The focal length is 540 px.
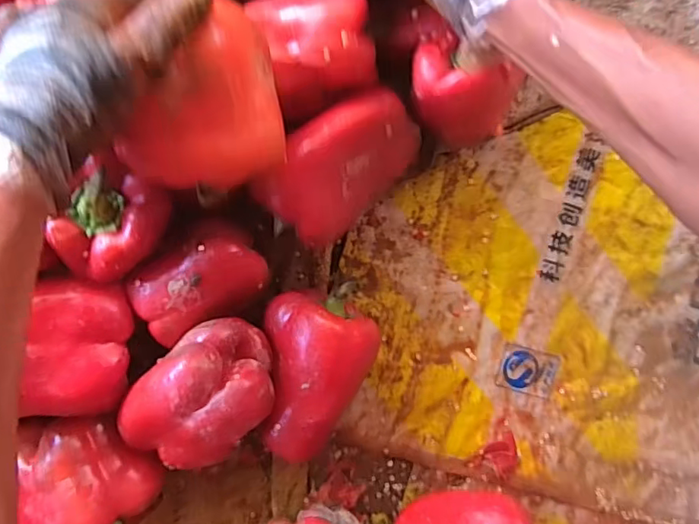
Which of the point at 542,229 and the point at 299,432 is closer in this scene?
the point at 299,432

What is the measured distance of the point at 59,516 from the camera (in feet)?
1.191

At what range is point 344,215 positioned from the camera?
398 millimetres

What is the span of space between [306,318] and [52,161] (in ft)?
0.601

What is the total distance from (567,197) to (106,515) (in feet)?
1.457

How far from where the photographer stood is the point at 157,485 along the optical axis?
15.59 inches

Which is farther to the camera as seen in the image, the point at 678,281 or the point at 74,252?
the point at 678,281

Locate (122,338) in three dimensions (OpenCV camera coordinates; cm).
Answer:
(-15.7, 5.4, 37.6)

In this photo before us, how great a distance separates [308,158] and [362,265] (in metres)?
0.116

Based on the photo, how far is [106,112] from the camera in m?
0.269

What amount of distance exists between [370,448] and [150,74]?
339mm

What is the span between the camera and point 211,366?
350 millimetres

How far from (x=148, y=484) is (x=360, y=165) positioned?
28.1cm

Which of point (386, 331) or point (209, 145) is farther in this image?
point (386, 331)

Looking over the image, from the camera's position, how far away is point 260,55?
12.36 inches

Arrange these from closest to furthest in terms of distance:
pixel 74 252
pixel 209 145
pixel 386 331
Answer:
pixel 209 145 < pixel 74 252 < pixel 386 331

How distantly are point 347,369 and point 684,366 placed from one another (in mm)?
332

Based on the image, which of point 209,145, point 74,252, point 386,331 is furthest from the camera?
point 386,331

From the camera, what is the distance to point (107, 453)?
38.5 centimetres

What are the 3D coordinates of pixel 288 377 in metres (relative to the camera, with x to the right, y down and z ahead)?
(-0.043, 0.084, 0.383)

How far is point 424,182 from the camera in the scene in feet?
1.490

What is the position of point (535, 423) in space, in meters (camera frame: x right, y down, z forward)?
(0.168, 0.147, 0.472)

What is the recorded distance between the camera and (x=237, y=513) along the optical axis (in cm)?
45.8
